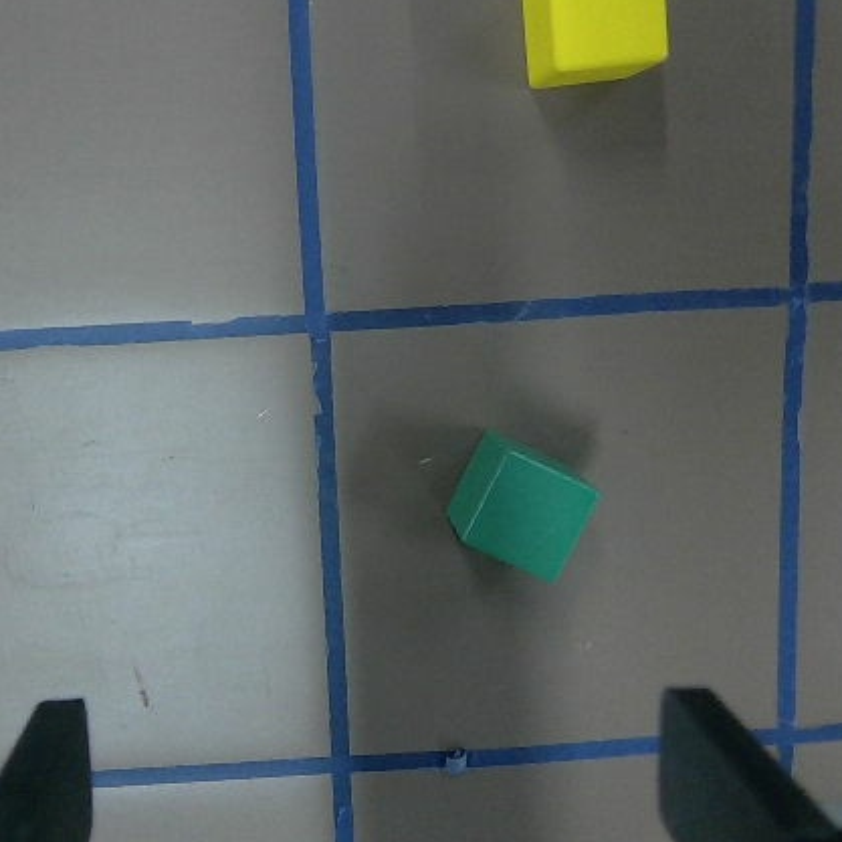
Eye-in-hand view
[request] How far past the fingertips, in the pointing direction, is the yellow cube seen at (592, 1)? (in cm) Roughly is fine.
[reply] Around 26 centimetres forward.
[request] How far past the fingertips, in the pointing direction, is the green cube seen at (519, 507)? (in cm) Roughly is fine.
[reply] Around 27 centimetres forward.
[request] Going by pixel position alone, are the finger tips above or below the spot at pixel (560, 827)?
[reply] In the shot, the finger tips are above the spot at pixel (560, 827).
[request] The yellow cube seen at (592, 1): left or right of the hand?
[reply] Looks like right.
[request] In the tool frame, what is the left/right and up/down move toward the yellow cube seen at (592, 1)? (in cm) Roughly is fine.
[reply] Move the gripper 12 centimetres right and 19 centimetres up.
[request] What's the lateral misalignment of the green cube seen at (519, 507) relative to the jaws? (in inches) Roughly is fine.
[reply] Maybe 4 inches right.
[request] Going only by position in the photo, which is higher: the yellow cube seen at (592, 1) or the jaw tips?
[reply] In the photo, the yellow cube seen at (592, 1) appears higher than the jaw tips.
